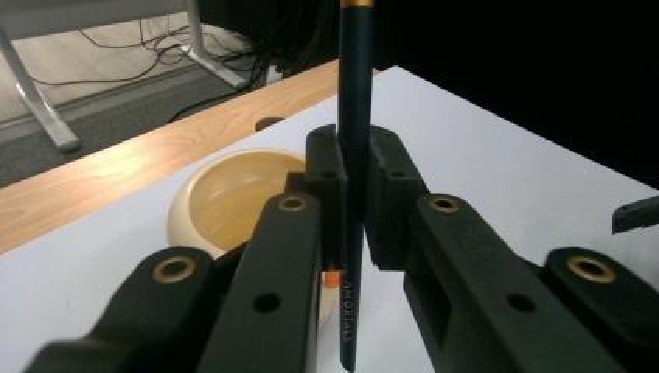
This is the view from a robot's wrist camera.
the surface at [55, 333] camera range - 211 millimetres.
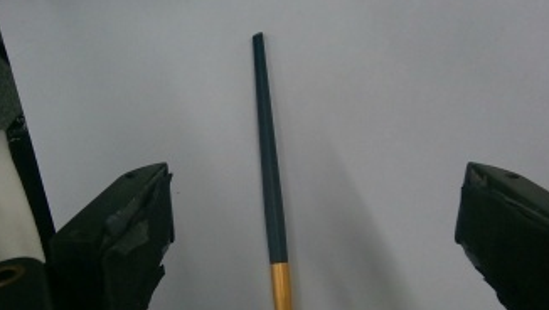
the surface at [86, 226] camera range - 68 millimetres.
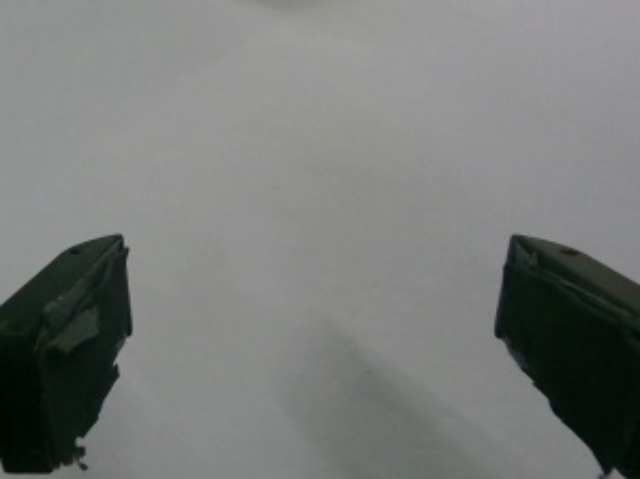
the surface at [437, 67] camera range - 220 millimetres.
